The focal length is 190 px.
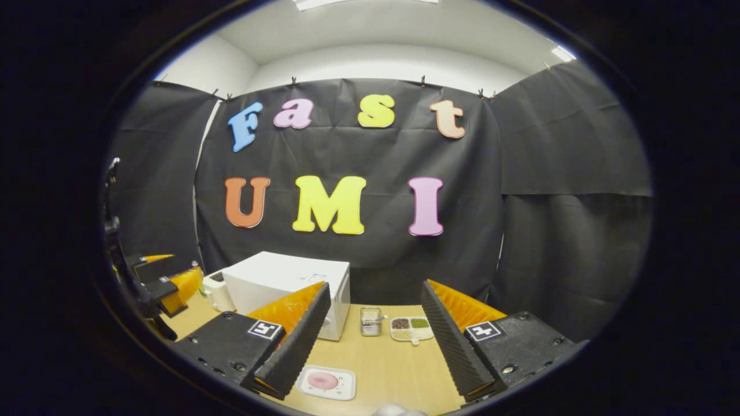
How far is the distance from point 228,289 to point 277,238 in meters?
0.415

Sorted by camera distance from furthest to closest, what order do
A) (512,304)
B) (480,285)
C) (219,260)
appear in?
1. (480,285)
2. (219,260)
3. (512,304)

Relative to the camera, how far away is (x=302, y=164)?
870mm

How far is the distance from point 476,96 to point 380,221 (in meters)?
1.102

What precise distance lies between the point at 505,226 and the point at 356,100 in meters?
1.111

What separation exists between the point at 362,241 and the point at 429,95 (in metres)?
1.021

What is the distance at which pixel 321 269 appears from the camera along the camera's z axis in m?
0.650

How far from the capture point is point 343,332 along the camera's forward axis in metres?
0.533

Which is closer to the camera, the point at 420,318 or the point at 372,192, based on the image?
the point at 420,318

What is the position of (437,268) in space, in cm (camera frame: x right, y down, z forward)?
(33.7, 32.2, 85.5)

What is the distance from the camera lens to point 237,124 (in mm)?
735

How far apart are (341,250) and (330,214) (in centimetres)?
20.9

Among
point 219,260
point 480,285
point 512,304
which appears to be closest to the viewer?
point 512,304

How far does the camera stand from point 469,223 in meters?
0.834

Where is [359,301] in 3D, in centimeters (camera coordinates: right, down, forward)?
(-6.7, 54.2, 88.5)

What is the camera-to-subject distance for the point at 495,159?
31.62 inches

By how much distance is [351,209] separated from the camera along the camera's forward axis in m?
0.882

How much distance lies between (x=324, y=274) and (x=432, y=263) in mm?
540

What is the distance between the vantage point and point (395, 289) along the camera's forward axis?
2.872 ft

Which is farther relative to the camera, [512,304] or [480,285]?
[480,285]

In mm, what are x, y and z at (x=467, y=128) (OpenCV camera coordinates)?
(530, -529, 819)

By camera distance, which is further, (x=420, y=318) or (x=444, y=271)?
(x=444, y=271)

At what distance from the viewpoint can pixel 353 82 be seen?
82.9 cm
